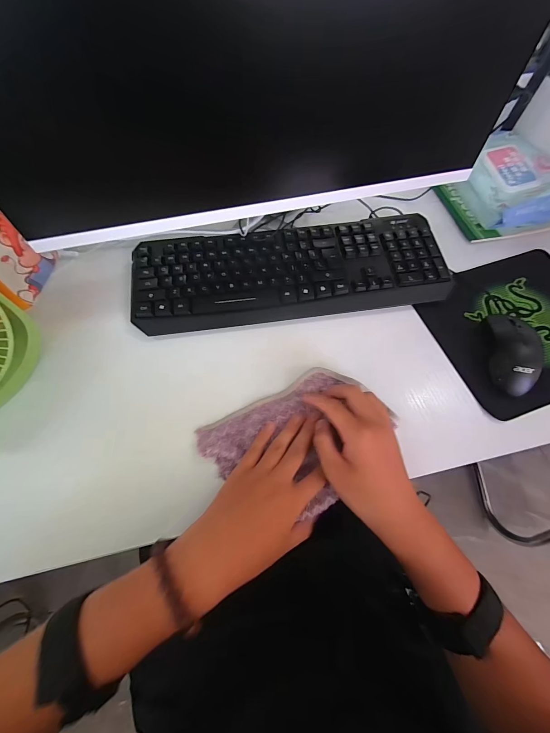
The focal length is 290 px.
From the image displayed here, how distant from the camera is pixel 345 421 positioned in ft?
0.95

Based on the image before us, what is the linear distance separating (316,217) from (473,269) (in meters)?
0.25

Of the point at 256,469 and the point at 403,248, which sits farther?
the point at 403,248

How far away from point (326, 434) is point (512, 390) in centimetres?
23.6

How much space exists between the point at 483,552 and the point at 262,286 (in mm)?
1304

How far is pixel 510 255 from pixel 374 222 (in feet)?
0.70

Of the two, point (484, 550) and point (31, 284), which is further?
point (484, 550)

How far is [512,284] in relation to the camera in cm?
42.9

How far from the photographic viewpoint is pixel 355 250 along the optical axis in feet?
1.37

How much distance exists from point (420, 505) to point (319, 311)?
0.818 ft

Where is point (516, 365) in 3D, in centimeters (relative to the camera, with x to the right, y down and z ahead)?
(27.8, -0.1, 33.9)

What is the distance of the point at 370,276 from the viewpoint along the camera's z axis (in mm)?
404

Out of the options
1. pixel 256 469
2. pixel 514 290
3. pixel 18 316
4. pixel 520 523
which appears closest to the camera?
pixel 256 469

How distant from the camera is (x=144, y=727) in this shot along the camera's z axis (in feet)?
1.21

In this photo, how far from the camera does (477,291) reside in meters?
0.43

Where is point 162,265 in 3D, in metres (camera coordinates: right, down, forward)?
(-0.154, -0.139, 0.405)

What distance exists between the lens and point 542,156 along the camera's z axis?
0.46 metres

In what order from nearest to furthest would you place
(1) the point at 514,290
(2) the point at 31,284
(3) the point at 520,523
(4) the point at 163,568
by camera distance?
(4) the point at 163,568 < (2) the point at 31,284 < (1) the point at 514,290 < (3) the point at 520,523

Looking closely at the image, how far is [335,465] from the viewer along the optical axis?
27.9cm

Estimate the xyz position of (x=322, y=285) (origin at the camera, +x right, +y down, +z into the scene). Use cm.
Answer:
(6.5, -10.9, 39.7)

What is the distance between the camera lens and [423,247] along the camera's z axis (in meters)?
0.42

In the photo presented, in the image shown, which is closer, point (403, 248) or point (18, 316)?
point (18, 316)

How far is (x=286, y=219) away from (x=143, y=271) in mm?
239
